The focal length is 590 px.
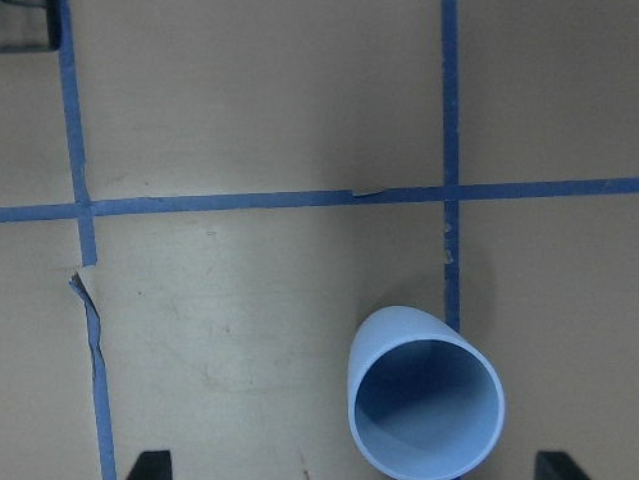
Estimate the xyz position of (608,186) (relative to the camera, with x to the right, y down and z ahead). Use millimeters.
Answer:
(189, -35, 394)

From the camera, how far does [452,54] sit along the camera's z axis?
38.0cm

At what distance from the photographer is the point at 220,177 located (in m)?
0.39

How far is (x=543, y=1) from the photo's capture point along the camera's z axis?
1.236 feet

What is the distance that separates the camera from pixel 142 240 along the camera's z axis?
0.39 meters

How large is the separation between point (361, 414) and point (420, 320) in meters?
0.06

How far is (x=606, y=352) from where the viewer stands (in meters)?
0.41

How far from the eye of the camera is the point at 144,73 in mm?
375

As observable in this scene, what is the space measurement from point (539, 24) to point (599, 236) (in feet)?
0.47

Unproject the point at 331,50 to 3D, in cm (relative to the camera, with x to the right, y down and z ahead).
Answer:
(0.7, -11.9, 37.7)

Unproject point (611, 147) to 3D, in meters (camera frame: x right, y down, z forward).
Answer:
(0.189, -0.060, 0.390)

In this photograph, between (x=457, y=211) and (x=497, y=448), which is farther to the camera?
(x=497, y=448)

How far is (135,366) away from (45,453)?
92 millimetres

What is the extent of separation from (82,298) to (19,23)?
0.583 feet

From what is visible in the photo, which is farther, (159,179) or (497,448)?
(497,448)

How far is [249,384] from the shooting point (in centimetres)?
40.6

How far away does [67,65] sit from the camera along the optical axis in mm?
373

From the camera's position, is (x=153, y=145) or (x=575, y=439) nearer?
(x=153, y=145)

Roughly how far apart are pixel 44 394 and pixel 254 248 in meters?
0.18

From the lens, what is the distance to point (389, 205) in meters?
0.39

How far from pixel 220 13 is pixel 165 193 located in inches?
4.68
